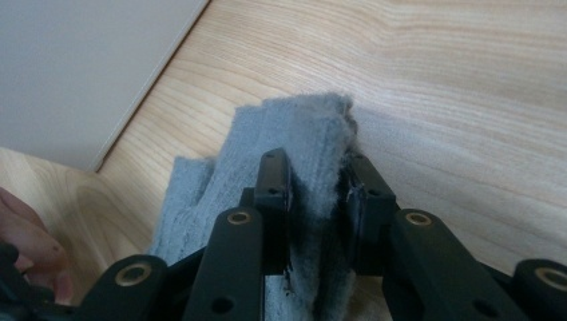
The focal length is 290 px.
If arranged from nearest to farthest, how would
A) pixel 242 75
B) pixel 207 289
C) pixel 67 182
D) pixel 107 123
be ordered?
1. pixel 207 289
2. pixel 242 75
3. pixel 107 123
4. pixel 67 182

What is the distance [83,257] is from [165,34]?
16.1 cm

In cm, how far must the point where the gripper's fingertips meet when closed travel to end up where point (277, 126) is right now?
2.4

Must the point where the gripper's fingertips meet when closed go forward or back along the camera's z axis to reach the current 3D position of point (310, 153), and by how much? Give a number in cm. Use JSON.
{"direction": "back", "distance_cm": 2.0}

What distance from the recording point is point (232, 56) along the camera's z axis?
0.624 ft

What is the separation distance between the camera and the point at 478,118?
11.3cm

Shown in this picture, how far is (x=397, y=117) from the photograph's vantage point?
0.417ft

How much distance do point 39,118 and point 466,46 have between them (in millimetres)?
231

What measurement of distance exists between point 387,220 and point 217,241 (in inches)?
1.68

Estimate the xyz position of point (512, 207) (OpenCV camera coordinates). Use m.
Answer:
(0.078, 0.016, 0.098)

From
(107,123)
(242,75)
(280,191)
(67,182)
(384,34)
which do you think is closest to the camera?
(280,191)

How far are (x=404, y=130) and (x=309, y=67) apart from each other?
0.208ft

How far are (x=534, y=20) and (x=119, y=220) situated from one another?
23.5cm

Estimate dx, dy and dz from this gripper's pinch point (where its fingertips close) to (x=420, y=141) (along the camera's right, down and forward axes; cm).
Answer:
(4.8, -1.4, 0.7)

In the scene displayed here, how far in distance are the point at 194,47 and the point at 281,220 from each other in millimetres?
180

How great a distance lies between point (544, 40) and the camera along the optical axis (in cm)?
11.2

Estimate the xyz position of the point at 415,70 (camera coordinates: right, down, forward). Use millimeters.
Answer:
(60, -41, 131)

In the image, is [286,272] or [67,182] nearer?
[286,272]

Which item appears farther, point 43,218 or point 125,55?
point 43,218

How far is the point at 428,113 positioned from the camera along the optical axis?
12.2cm

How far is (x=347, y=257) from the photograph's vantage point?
0.269ft

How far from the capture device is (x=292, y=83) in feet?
0.524

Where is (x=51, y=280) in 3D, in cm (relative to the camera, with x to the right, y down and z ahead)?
(-11.8, 6.1, 14.7)

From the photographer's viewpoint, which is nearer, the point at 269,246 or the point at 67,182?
the point at 269,246

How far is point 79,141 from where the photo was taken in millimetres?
194

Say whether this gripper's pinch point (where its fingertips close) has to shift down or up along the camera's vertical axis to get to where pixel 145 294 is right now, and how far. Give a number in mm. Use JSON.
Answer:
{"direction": "down", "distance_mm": 17}

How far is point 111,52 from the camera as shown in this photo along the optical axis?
0.186m
